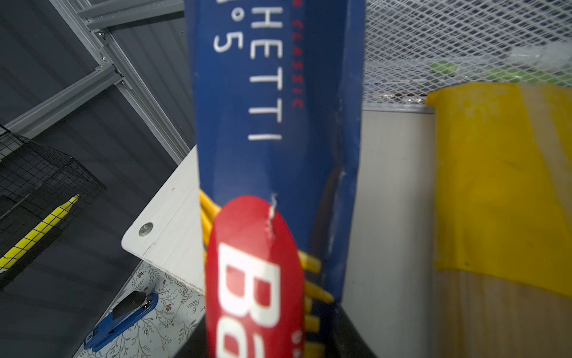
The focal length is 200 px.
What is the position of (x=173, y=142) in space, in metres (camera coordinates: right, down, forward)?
(-0.334, -0.099, 0.654)

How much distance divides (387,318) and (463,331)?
0.031m

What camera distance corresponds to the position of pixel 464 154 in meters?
0.126

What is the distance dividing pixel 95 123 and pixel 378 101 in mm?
601

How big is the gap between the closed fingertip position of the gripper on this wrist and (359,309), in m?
0.054

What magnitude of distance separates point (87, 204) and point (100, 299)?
34.1 cm

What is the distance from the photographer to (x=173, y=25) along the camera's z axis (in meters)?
0.376

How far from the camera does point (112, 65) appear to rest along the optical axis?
18.56 inches

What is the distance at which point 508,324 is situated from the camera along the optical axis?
0.080 metres

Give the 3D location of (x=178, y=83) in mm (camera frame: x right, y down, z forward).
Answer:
(-233, -205, 483)

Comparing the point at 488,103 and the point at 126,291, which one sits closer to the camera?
the point at 488,103

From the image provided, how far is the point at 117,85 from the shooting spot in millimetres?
503

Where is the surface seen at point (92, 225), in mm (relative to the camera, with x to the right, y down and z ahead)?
(-457, 120, 500)

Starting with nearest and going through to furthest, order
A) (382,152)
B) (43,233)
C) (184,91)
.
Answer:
(382,152) → (43,233) → (184,91)

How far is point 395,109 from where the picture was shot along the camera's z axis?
0.650 feet

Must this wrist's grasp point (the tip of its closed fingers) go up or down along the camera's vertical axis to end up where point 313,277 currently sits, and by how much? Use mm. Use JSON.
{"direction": "up", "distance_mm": 24}

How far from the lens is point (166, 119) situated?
60.2cm

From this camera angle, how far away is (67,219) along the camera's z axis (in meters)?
0.335

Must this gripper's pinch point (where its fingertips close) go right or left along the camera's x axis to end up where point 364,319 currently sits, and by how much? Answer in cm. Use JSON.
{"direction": "right", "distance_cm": 4.9}

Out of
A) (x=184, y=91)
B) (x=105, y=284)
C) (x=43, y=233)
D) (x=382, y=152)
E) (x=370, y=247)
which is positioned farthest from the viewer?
(x=105, y=284)

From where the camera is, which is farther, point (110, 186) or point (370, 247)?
point (110, 186)

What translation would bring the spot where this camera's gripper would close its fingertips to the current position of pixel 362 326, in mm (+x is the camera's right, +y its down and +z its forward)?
(47, 25, 13)

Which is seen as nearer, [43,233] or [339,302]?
[339,302]

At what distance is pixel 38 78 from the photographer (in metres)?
0.386

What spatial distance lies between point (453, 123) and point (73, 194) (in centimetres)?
55.0

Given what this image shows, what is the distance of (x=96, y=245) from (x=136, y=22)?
0.501m
